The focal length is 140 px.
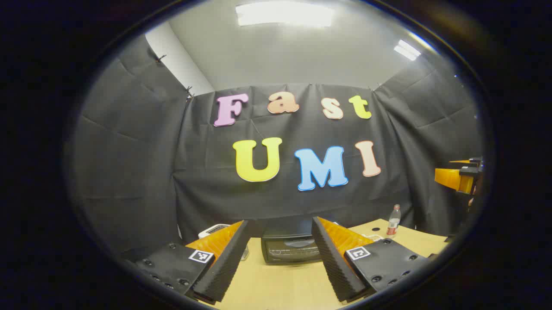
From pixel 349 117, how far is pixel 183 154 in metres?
1.415

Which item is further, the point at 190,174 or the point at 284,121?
the point at 284,121

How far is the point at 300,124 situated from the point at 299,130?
6.2 cm

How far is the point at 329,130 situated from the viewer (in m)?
1.007

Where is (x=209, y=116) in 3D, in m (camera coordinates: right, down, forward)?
(-0.587, -0.408, 1.063)

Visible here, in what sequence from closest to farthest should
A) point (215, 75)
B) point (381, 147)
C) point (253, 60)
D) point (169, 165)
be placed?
point (169, 165)
point (381, 147)
point (253, 60)
point (215, 75)

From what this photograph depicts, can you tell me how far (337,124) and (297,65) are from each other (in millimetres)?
1732

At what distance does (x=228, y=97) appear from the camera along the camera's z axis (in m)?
1.152

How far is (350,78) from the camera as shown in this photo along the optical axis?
191.1cm

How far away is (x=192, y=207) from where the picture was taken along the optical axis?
81.8 centimetres

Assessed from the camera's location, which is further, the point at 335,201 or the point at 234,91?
the point at 234,91

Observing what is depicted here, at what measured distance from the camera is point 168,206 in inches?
26.45

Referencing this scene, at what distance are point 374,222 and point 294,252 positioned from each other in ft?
2.239

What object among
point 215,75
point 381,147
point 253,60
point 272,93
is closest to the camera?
point 381,147

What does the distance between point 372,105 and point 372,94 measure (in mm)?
212

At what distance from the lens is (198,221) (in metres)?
0.796

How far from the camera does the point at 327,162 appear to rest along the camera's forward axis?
92.2 centimetres

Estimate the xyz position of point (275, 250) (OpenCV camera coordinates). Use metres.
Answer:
(-0.003, 0.437, 0.451)

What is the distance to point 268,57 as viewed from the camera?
68.31 inches

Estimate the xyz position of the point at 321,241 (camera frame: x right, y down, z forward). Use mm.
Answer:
(41, 86, 98)

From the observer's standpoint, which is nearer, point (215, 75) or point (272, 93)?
point (272, 93)

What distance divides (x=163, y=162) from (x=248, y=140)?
2.185 feet

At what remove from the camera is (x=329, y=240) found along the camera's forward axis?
0.090 m
